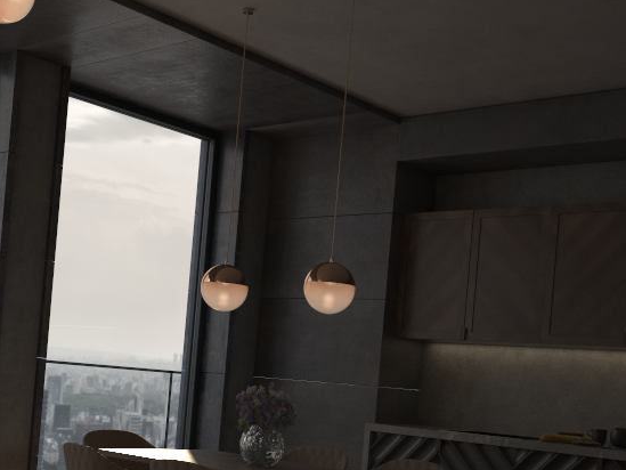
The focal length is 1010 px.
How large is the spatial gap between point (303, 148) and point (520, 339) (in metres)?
2.30

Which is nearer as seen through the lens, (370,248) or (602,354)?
(602,354)

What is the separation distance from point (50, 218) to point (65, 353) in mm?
947

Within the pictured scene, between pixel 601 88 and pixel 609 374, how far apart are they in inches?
68.5

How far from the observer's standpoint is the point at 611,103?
19.9ft

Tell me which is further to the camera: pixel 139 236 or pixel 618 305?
pixel 139 236

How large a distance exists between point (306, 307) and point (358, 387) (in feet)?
2.55

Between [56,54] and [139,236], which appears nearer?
[56,54]

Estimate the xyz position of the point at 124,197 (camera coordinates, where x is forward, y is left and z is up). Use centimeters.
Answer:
(710, 130, 25)

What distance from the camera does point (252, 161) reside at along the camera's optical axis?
7683 millimetres

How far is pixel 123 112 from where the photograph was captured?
23.4 feet

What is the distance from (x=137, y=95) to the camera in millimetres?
6948

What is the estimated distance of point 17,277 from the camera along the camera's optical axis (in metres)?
6.12

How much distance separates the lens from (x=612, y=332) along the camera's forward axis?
5931 millimetres

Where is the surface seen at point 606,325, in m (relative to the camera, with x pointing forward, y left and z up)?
(5.96, -1.75, -0.54)

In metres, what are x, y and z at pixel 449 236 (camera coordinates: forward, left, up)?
(6.82, -0.92, -0.02)

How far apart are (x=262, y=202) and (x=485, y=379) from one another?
218 cm

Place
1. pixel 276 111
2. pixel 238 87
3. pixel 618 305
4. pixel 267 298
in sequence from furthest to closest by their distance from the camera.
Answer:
pixel 267 298
pixel 276 111
pixel 238 87
pixel 618 305

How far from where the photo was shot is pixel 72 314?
6.72 m

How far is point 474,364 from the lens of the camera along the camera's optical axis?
6.91 meters

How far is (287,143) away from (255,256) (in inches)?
34.7

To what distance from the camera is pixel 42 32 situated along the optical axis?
19.2ft

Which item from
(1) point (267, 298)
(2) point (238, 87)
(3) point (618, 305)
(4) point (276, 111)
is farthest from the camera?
(1) point (267, 298)
